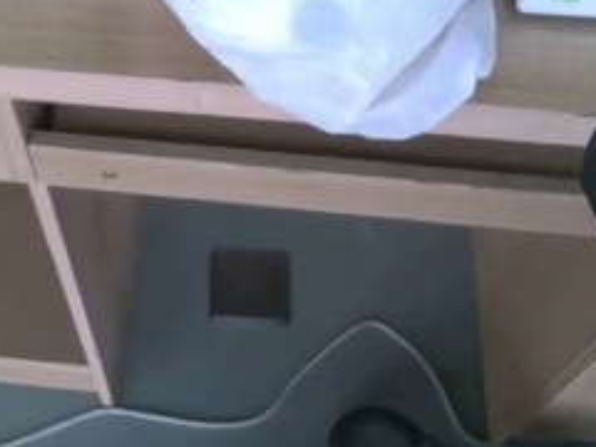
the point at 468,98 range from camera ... 47.4 centimetres.
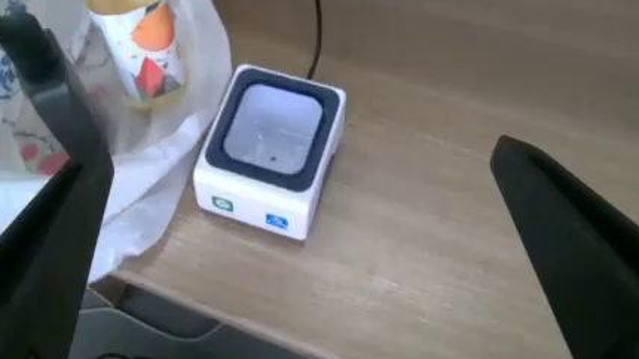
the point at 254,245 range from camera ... 38.8 centimetres.
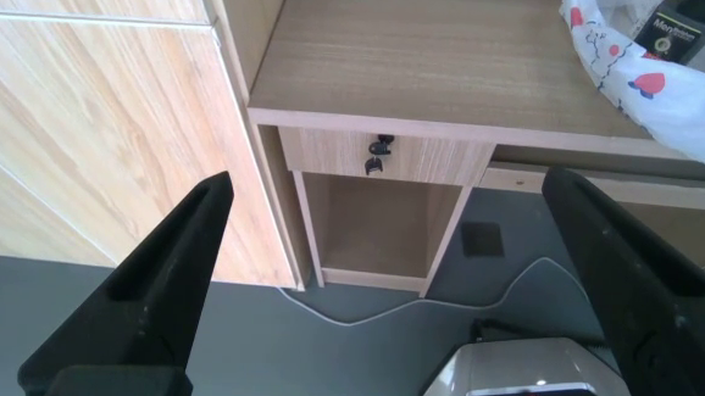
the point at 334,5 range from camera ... 60.4 centimetres.
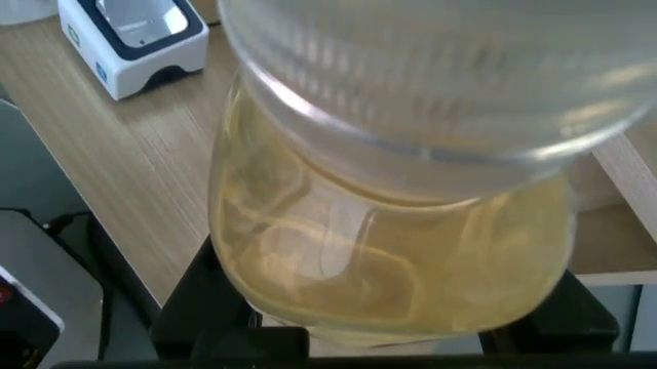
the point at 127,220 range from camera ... 32.6 centimetres.
